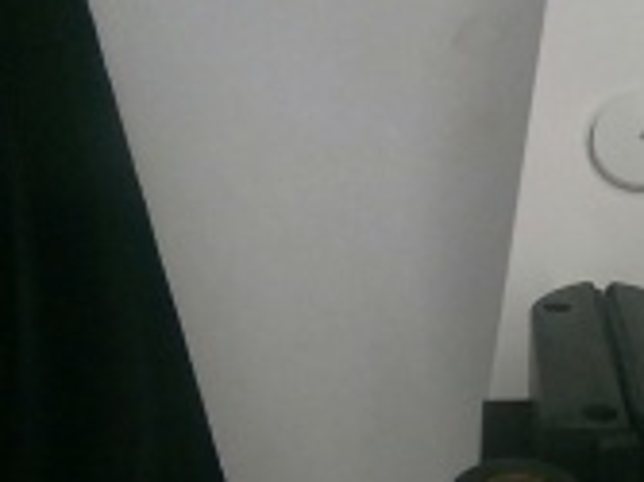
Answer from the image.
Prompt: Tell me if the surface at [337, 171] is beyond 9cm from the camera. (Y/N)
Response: Y

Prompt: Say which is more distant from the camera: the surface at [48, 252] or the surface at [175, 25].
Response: surface at [48, 252]

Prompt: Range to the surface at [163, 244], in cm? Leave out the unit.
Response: 16.6

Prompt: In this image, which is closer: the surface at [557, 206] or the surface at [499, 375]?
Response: surface at [499, 375]

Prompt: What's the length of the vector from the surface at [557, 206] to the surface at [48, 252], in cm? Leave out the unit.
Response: 14.7

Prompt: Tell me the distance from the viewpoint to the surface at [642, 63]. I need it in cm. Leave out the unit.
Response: 12.0

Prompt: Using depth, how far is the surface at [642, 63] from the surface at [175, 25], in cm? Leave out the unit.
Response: 9.2

